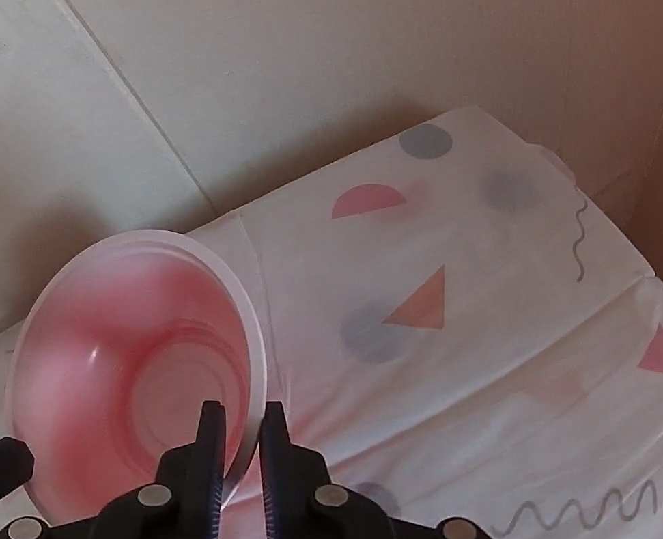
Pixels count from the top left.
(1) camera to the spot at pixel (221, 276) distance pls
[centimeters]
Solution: 12.6 cm
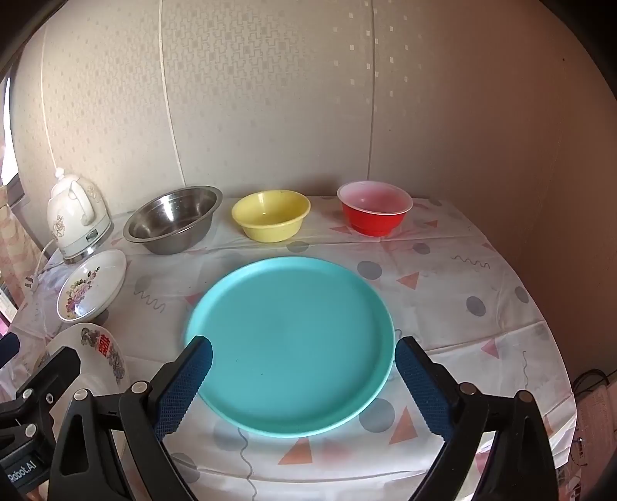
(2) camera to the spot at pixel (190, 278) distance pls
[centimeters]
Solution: 28.5 cm
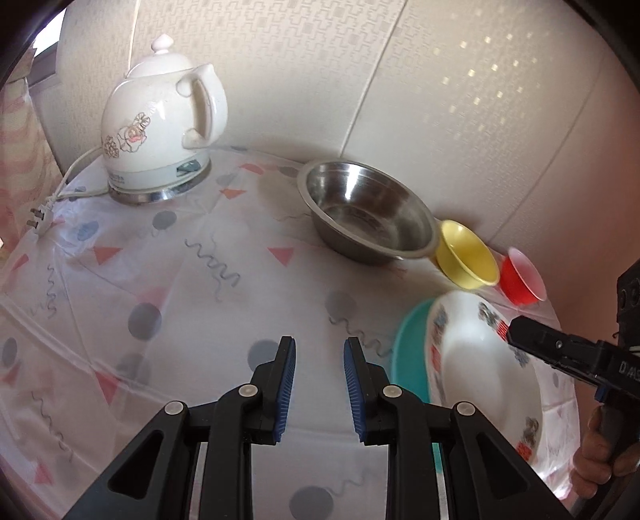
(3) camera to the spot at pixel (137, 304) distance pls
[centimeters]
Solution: 16.3 cm
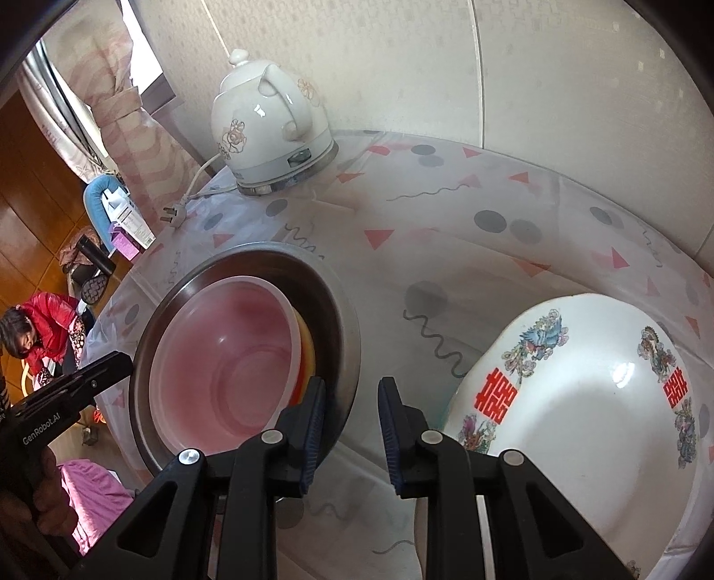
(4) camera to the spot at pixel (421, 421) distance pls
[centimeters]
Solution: 8.8 cm
